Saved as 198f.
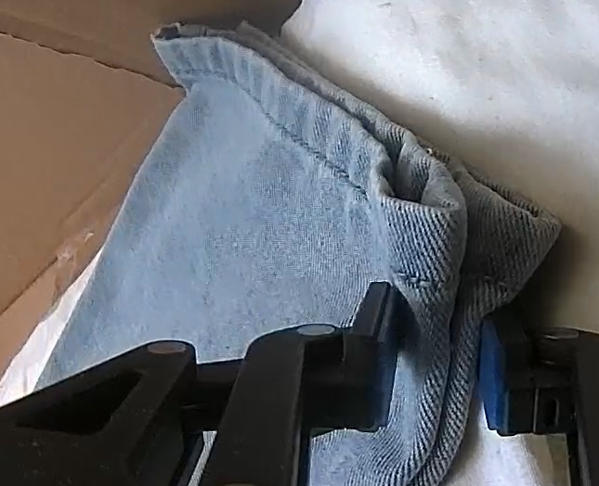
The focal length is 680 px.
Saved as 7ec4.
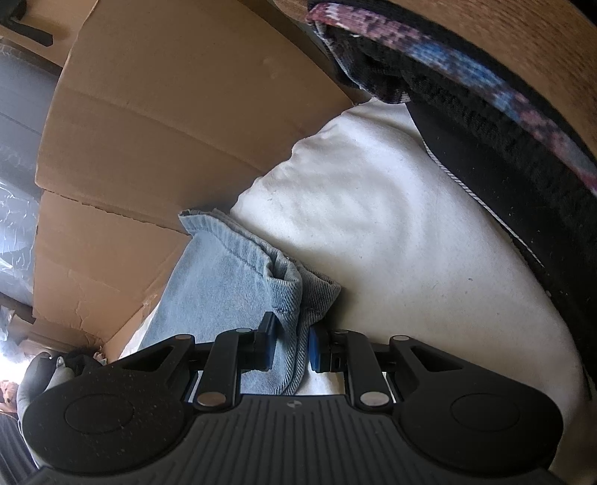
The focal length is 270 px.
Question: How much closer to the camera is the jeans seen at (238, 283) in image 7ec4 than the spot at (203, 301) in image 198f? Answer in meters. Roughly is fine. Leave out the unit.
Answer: 0.04

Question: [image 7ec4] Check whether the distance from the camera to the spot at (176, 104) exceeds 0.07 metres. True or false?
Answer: true

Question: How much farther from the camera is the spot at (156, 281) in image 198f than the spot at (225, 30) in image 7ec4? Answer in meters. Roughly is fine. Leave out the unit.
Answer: 0.14

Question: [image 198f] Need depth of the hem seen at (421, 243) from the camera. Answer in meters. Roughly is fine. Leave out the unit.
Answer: 0.12

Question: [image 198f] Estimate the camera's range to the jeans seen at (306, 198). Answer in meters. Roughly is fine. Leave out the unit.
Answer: 0.18

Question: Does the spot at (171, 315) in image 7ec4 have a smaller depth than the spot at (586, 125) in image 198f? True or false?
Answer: false

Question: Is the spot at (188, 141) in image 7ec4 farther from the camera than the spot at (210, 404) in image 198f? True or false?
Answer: true

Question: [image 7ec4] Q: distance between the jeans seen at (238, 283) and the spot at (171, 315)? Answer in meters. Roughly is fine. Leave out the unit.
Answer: 0.14

